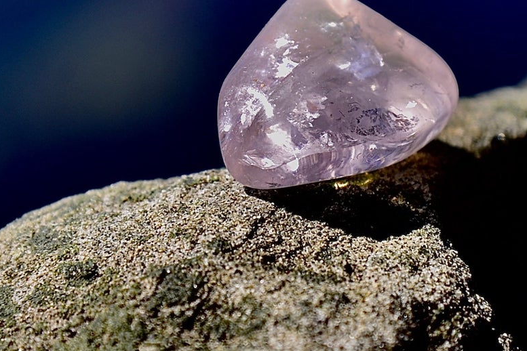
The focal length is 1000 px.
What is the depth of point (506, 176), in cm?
10.9
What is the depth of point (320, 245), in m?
0.090
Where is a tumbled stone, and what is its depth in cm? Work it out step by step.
Position in the image: (329, 95)
Opposite edges: (218, 126), (445, 64)
Span in the image = sqrt((445 - 218)^2 + (126 - 64)^2) = 235 px
Real span: about 2.3 cm
Depth = focal length * real span / span in the image = 1000 * 2.3 / 235 = 9.8 cm
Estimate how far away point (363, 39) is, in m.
0.099
